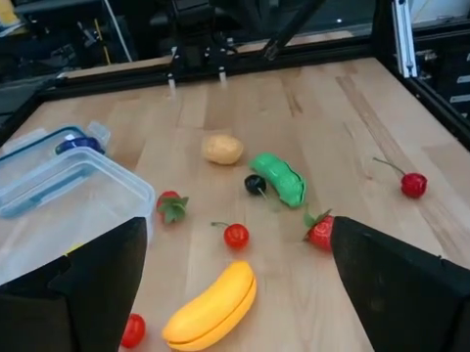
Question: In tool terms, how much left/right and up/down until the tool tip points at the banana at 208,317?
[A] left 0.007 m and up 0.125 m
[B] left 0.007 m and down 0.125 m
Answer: B

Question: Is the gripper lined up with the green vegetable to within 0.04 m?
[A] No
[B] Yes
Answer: A

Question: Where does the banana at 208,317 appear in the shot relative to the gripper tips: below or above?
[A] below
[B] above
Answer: A

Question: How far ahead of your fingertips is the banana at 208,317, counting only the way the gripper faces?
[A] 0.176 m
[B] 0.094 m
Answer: B

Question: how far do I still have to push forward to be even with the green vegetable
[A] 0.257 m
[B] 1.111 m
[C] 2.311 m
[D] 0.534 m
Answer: A

